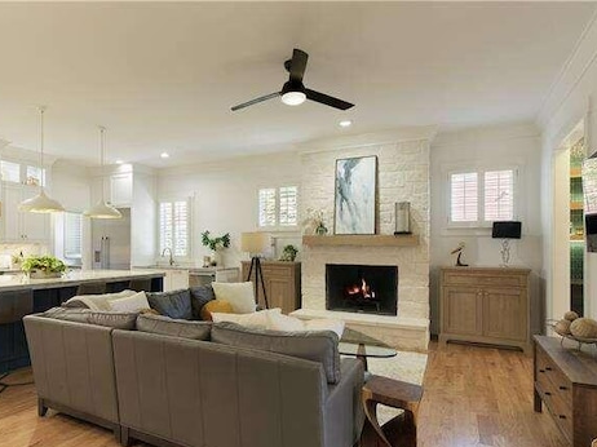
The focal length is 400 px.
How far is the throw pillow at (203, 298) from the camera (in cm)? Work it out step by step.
Endpoints: (198, 285), (203, 319)
Actual span ≈ 36.7 cm
Span in the image = sqrt((203 - 198)^2 + (319 - 285)^2) = 34 px
Distance from the camera = focal length * actual span / span in the image = 400 * 36.7 / 34 = 431.8 cm
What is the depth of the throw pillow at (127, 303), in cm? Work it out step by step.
Endpoints: (109, 308), (147, 299)
Actual span ≈ 33.8 cm
Span in the image = sqrt((147 - 109)^2 + (308 - 299)^2) = 39 px
Distance from the camera = focal length * actual span / span in the image = 400 * 33.8 / 39 = 346.7 cm
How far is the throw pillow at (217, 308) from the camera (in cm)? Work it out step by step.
Endpoints: (200, 316), (231, 305)
Actual span ≈ 34.1 cm
Span in the image = sqrt((231 - 200)^2 + (316 - 305)^2) = 33 px
Distance from the camera = focal length * actual span / span in the image = 400 * 34.1 / 33 = 413.3 cm
